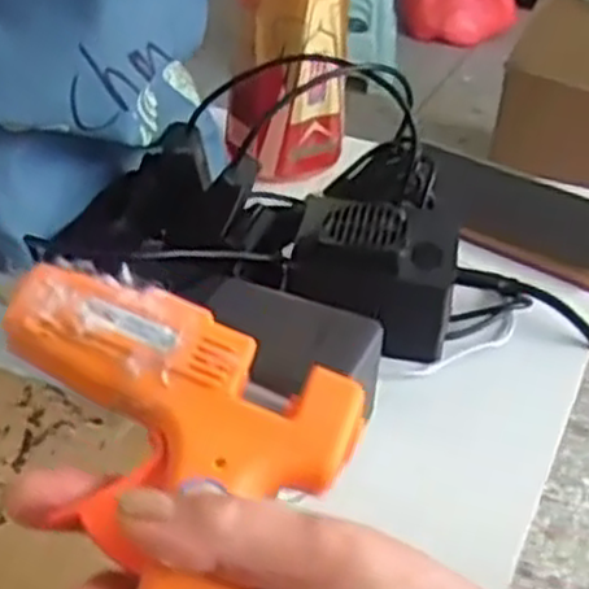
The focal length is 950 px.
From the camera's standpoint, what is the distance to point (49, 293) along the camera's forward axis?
0.281m

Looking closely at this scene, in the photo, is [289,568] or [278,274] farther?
[278,274]

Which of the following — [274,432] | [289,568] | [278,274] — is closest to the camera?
[289,568]

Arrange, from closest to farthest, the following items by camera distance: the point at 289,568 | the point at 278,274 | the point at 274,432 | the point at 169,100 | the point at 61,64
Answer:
the point at 289,568 < the point at 274,432 < the point at 61,64 < the point at 278,274 < the point at 169,100

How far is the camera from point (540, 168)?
236.4 centimetres

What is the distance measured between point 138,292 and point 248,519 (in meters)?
0.083

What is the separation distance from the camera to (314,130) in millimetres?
593

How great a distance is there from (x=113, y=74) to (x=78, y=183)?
0.088m

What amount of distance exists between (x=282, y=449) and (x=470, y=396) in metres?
0.201

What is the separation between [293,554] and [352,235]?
0.231 metres

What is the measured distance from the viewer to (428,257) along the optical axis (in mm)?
459

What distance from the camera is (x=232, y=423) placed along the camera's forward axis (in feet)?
0.906

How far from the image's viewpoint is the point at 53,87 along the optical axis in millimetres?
407

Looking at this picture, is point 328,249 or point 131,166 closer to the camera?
point 328,249

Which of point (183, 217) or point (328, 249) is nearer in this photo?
point (328, 249)

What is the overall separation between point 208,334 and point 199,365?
0.42 inches

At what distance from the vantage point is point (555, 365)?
18.69 inches

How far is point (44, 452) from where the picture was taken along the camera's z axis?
388 mm

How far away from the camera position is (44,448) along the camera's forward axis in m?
0.389

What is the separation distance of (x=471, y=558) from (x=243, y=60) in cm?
33.0

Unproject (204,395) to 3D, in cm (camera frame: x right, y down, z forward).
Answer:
(-2.7, 3.0, 27.7)

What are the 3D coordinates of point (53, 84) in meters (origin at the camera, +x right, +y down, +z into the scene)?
(-0.105, -0.092, 0.405)

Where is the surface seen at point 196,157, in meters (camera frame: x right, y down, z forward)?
(-0.052, -0.072, 0.494)
